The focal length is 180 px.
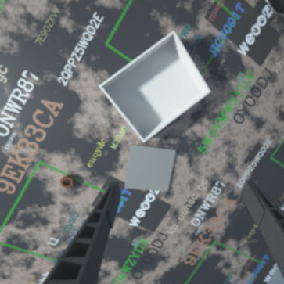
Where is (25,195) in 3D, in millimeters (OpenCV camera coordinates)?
(-195, 92, 338)

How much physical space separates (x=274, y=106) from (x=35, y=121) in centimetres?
43.6

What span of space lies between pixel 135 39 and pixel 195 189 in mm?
297

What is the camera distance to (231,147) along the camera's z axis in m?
0.343

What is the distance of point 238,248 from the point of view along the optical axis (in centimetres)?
39.7

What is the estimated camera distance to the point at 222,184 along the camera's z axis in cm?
35.9

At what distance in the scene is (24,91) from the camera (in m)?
0.302

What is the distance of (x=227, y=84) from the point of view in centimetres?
31.6

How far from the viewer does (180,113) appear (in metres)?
0.284

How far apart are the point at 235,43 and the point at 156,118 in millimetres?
195

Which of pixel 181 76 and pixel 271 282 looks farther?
pixel 271 282

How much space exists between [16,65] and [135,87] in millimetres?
175

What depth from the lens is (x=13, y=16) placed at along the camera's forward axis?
0.919ft

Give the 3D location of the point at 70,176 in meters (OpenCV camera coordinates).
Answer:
(-0.120, 0.059, 0.332)

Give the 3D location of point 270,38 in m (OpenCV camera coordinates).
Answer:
(0.237, -0.191, 0.302)

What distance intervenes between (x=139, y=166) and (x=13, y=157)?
204mm

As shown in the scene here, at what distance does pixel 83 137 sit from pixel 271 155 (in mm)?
378

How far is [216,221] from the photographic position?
0.377 metres

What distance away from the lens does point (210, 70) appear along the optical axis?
0.309 metres
